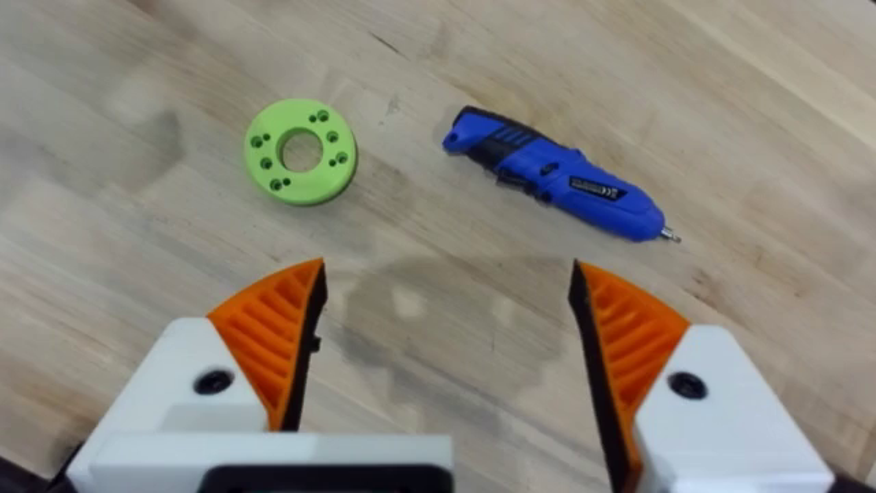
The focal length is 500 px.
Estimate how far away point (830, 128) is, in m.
0.480
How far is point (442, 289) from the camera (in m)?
0.440
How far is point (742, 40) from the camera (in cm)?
46.8
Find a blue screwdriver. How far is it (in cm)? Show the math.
Position in the image: (561, 174)
Edge pixels: (452, 124), (667, 227)
Size in the image = sqrt((667 - 452)**2 + (227 - 124)**2) = 238 px
Physical size ~ 20.5 cm
Distance from the camera = focal length * physical size / size in the image = 500 * 20.5 / 238 = 43.1 cm
